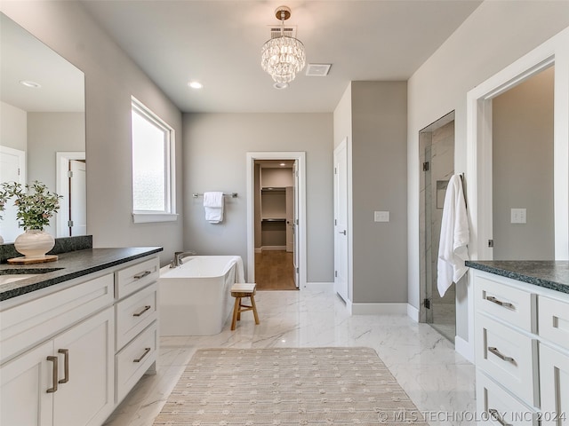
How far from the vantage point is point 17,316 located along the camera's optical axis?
34.1 inches

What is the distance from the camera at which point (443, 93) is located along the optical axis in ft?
8.02

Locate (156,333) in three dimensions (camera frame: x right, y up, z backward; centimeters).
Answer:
(-86, -81, -190)

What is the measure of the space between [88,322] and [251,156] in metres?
3.22

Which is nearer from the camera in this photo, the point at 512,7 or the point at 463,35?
the point at 512,7

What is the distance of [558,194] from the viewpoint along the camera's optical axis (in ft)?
4.60

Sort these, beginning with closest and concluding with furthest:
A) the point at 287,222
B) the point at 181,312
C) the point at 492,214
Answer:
1. the point at 492,214
2. the point at 181,312
3. the point at 287,222

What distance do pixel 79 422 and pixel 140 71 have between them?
2858mm

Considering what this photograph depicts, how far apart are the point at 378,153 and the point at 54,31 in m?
2.85

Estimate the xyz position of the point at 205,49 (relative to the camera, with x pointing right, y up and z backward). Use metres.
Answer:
(-0.69, 1.44, -2.46)

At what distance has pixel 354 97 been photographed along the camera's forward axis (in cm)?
313

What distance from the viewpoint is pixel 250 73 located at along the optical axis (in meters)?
2.91

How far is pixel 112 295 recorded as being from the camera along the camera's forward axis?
54.0 inches

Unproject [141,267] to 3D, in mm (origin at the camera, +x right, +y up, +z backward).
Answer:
(-847, -325, -1672)

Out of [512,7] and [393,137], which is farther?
[393,137]

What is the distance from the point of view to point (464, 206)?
2094mm

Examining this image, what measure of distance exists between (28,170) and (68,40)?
925 millimetres

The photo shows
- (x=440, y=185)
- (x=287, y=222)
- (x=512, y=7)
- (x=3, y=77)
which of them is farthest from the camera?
(x=287, y=222)

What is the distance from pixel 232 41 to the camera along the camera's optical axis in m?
2.35

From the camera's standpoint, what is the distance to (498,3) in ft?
5.94

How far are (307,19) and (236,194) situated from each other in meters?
2.50

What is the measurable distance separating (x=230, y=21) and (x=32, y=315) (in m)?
2.17
